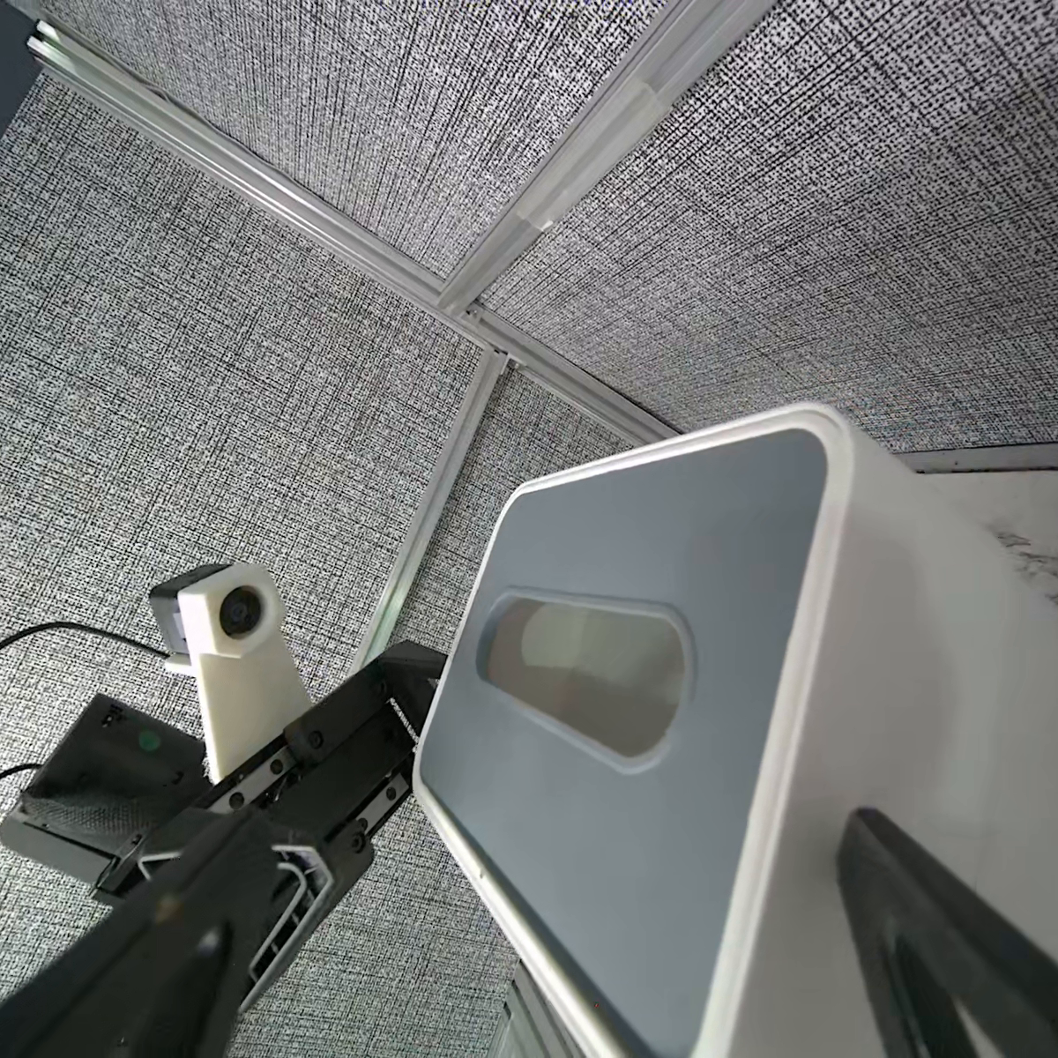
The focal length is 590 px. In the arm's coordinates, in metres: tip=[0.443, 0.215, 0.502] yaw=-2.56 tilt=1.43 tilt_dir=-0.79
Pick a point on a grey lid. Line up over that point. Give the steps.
Grey lid: pixel (606, 839)
Spot straight below the gripper: (674, 887)
Gap right in the image ≈ -0.020 m
Gap up in the image ≈ 0.014 m
Image right, in the arm's axes = (cos(yaw), sin(yaw)) = (cos(-2.56), sin(-2.56)) = (-0.836, -0.549)
Image up, in the arm's axes = (-sin(yaw), cos(yaw)) = (0.549, -0.836)
Move = gap right × image right + gap up × image up = -0.020 × (-0.836, -0.549) + 0.014 × (0.549, -0.836) = (0.024, -0.001) m
Goal = tip + move = (0.443, 0.215) + (0.024, -0.001) = (0.467, 0.214) m
Distance to move = √(0.024² + (-0.001)²) = 0.024 m
Lined up before the move (within 0.02 m)? 0.024 ≥ 0.02, so no
